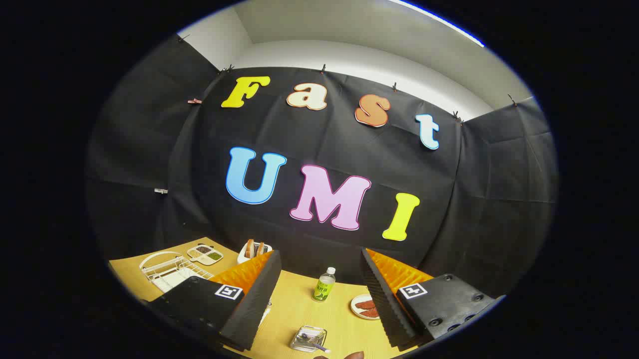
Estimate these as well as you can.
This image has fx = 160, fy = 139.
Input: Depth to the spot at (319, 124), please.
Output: 0.794 metres
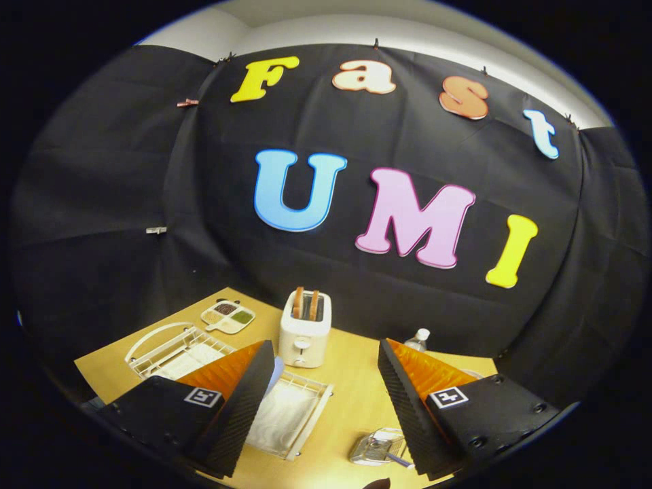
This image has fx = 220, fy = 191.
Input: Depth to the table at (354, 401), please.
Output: 0.390 metres
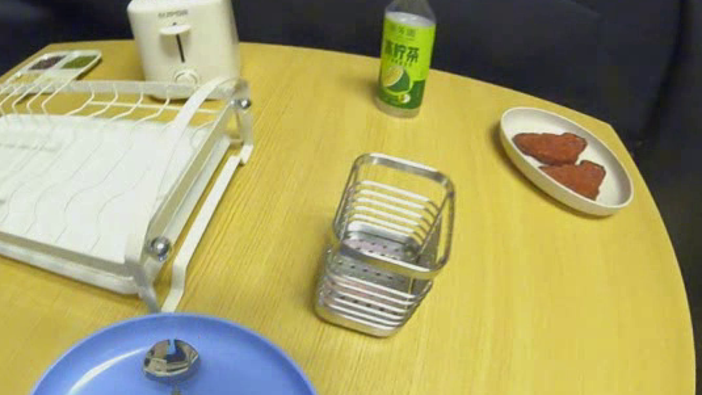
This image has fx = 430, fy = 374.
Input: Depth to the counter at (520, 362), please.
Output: 0.282 metres
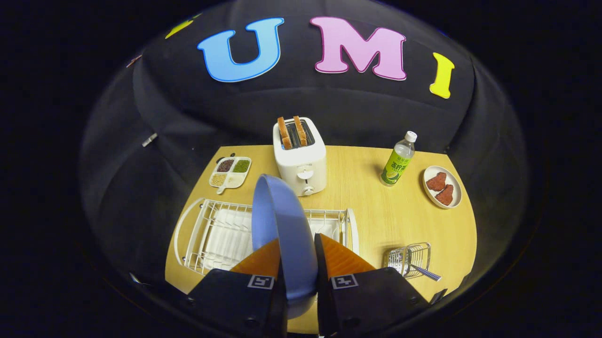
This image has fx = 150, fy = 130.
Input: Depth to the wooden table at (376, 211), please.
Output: 0.386 metres
